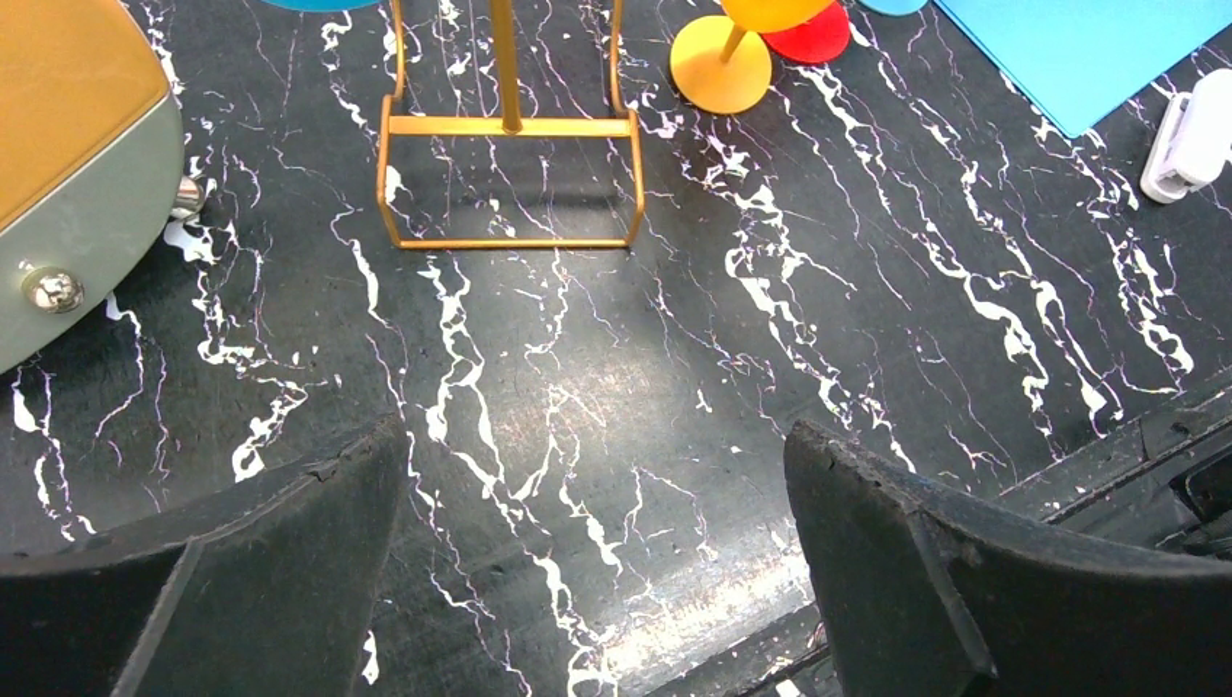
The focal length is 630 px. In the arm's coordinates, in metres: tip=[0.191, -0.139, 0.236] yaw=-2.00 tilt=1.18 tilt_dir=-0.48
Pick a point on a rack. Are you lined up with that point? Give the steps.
Rack: pixel (512, 127)
Going straight down, the gripper lands at: (555, 498)
Offset right in the picture ≈ -0.032 m
Offset up in the picture ≈ 0.211 m
Picture right, in the arm's axes = (cos(yaw), sin(yaw)) = (cos(-2.00), sin(-2.00)) = (-0.416, -0.909)
Picture up, in the arm's axes = (-sin(yaw), cos(yaw)) = (0.909, -0.416)
Move = offset right × picture right + offset up × picture up = -0.032 × (-0.416, -0.909) + 0.211 × (0.909, -0.416) = (0.205, -0.059) m
New position = tip + move = (0.191, -0.139) + (0.205, -0.059) = (0.396, -0.198) m
Length of the move = √(0.205² + (-0.059)²) = 0.213 m
Lined up (within 0.02 m)? 0.213 ≥ 0.02, so no
